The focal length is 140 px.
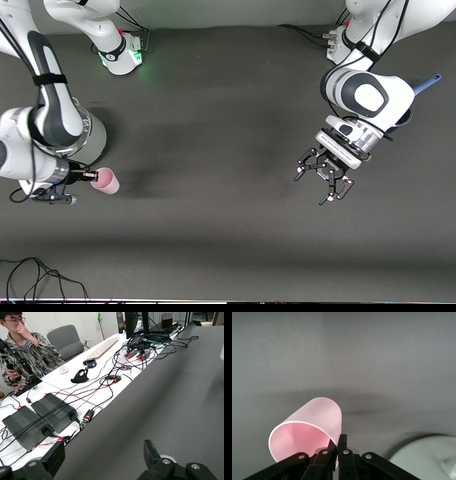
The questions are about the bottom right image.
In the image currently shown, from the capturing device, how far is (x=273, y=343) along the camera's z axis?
0.274 meters

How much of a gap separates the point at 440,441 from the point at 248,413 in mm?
420

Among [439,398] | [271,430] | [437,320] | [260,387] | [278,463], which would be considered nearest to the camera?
[278,463]

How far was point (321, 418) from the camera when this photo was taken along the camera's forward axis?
161 millimetres

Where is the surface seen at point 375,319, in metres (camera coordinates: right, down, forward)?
(0.056, -0.144, 0.250)

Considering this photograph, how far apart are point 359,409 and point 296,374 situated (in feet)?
0.506

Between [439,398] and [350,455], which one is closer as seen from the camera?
[350,455]

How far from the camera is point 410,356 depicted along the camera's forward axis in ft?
0.861

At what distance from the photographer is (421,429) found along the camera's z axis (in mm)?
298

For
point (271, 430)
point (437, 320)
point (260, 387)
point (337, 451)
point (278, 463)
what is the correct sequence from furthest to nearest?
point (271, 430) > point (260, 387) > point (437, 320) > point (337, 451) > point (278, 463)

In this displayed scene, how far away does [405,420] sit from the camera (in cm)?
29.6

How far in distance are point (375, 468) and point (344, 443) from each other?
50 millimetres

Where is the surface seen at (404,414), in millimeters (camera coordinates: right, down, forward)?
(130, 39, 293)

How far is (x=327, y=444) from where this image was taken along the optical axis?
224mm

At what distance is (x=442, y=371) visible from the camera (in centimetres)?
26.5

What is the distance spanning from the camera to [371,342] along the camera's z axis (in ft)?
0.856

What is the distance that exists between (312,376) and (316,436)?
0.125 metres

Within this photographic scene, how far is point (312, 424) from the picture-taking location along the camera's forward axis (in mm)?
144

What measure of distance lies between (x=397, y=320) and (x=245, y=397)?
0.362m

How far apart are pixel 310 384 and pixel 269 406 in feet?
0.369

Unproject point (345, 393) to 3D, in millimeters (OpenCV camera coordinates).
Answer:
(1, -7, 290)

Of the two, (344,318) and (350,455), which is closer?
(350,455)

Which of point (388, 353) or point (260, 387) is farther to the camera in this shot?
point (260, 387)
